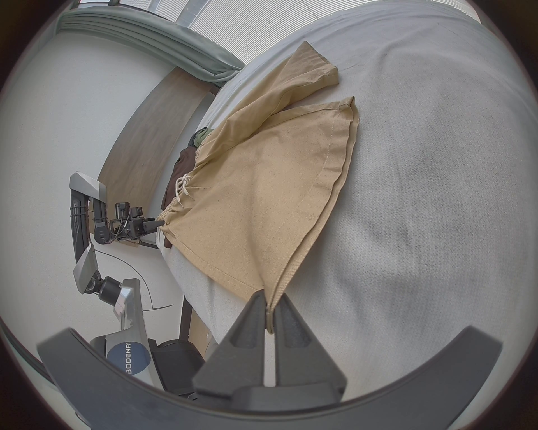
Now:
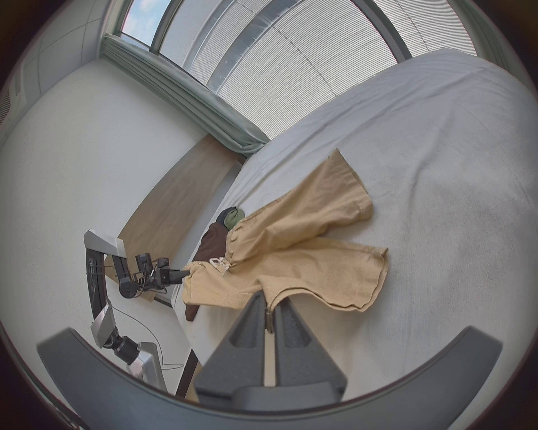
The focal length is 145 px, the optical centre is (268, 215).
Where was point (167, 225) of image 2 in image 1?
[140, 166]
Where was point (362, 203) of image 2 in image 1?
[326, 69]
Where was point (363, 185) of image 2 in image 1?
[330, 63]
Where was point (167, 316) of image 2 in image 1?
[154, 259]
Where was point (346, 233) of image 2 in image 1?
[311, 101]
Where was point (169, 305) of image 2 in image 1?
[155, 246]
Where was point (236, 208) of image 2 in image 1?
[206, 128]
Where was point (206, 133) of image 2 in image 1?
[174, 66]
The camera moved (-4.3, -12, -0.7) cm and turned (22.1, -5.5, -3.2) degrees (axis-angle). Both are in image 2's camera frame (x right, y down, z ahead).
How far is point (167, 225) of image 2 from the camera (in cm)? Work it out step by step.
In image 1: (140, 166)
Lens distortion: too large to triangulate
Depth ≈ 87.2 cm
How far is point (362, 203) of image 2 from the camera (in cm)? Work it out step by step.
In image 1: (326, 69)
Lens distortion: too large to triangulate
Depth ≈ 21.2 cm
